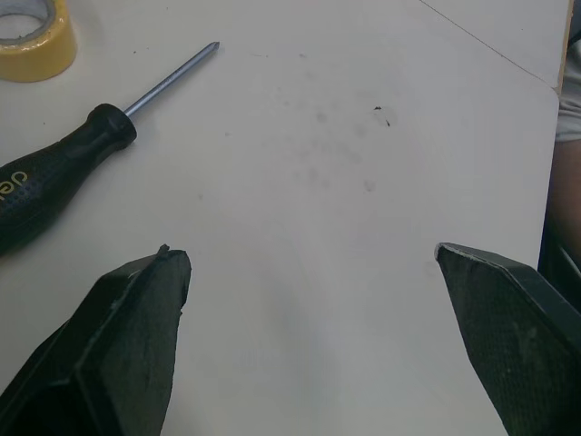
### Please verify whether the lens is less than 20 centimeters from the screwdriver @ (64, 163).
yes

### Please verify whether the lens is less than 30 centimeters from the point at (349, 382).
yes

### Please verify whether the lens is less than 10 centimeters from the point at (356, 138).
no

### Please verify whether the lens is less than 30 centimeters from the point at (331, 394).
yes

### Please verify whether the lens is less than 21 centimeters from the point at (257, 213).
yes

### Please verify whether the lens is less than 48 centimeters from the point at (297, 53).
yes

